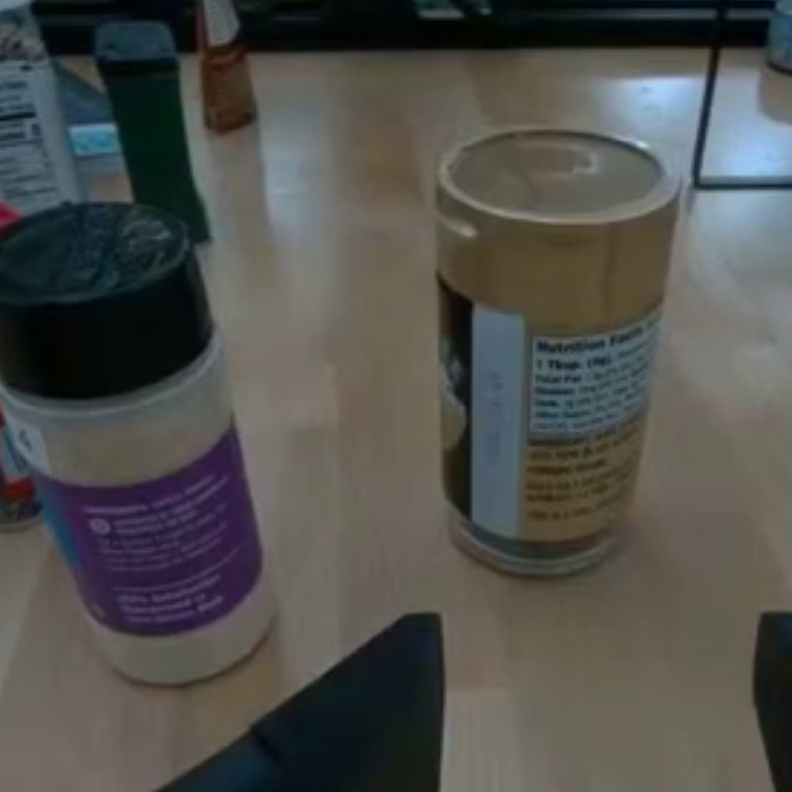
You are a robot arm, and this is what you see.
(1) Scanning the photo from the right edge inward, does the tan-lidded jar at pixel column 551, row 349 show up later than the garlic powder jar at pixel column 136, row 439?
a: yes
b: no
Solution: b: no
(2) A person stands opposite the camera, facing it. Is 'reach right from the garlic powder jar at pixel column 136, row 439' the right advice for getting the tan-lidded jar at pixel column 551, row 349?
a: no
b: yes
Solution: a: no
